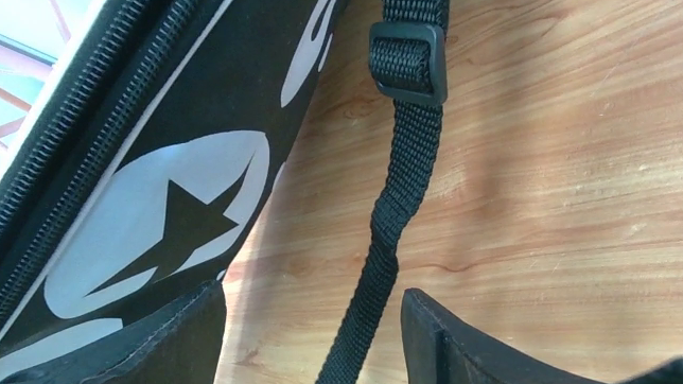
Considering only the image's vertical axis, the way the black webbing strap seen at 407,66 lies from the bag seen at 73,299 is up.
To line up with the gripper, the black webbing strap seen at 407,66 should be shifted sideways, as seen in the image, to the left.
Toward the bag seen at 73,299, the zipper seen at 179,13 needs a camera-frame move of 5 cm to the left, 7 cm down and 4 cm forward.
